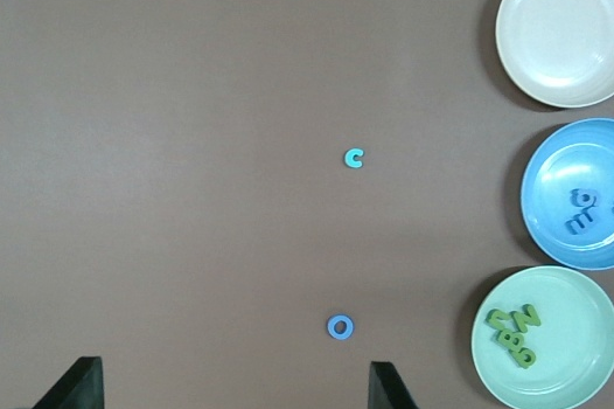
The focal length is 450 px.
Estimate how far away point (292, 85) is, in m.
0.592
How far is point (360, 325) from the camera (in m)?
0.609
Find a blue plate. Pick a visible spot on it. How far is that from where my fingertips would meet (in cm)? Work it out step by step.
Where the fingertips would meet: pixel (236, 383), depth ≈ 16.4 cm
Blue plate: pixel (579, 178), depth ≈ 59.7 cm
Forward = object depth - fingertip depth = 59.7 - 16.4 = 43.3 cm
Right of the fingertips ≈ 42.9 cm
Down from the fingertips ≈ -10.7 cm
Straight-line distance = sqrt(forward^2 + right^2 + down^2) = sqrt(43.3^2 + 42.9^2 + (-10.7)^2) = 61.9 cm
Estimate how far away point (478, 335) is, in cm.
59.9
